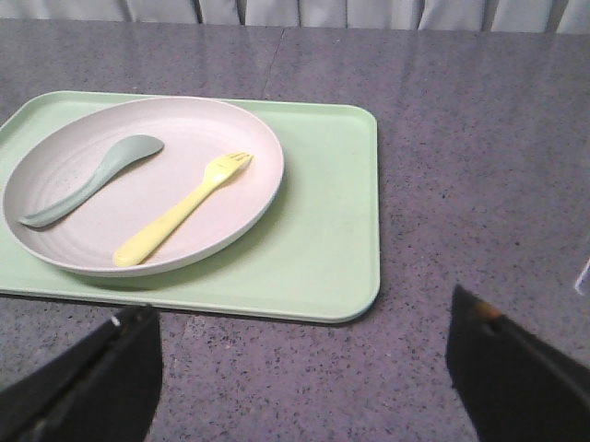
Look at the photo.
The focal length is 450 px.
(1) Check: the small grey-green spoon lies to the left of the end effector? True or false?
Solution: true
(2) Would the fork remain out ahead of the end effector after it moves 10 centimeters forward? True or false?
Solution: true
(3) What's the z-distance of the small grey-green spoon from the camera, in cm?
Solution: 41.7 centimeters
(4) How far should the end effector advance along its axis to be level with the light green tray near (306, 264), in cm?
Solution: 20.0 centimeters
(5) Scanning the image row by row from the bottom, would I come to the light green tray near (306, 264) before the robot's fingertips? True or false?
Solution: false
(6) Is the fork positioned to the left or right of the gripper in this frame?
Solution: left
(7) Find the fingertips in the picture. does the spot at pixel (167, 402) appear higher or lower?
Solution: lower
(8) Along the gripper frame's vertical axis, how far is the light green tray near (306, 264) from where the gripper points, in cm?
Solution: down: 8.3 centimeters
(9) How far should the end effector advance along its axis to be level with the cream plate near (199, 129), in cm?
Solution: 35.3 centimeters
